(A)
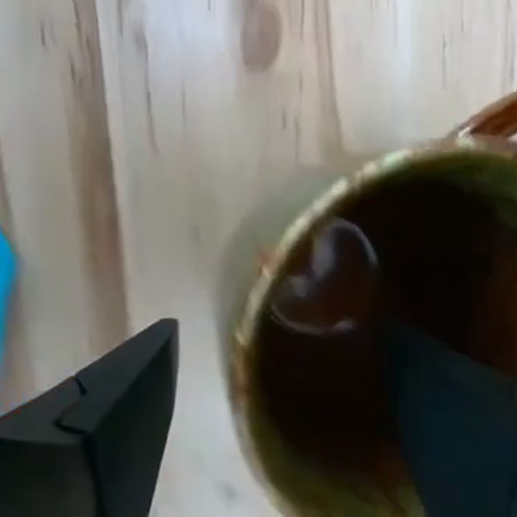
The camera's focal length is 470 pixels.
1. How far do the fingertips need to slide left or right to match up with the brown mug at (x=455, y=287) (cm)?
6.1 centimeters to the right
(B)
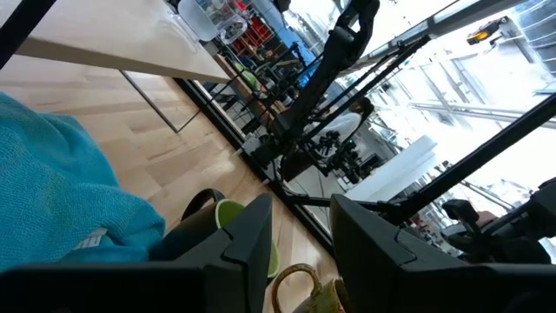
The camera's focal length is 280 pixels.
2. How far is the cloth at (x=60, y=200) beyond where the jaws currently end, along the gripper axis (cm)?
~9.5 centimeters
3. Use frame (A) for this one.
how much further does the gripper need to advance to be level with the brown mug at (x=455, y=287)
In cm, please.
~4.7 centimeters
